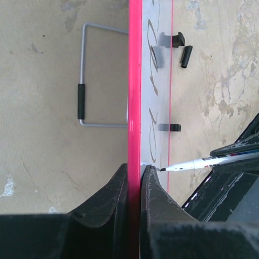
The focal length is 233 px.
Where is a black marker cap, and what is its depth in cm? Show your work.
Location: (186, 56)
Edges: (183, 67), (188, 46)
Apparent span = √((188 − 183)² + (67 − 46)²) = 22 px
Real span ≈ 4.0 cm
Depth = focal length × real span ÷ apparent span = 233 × 4.0 ÷ 22 = 42.4 cm
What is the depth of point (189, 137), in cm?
45.4
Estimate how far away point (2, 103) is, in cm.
29.9
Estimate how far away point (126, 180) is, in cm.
11.2
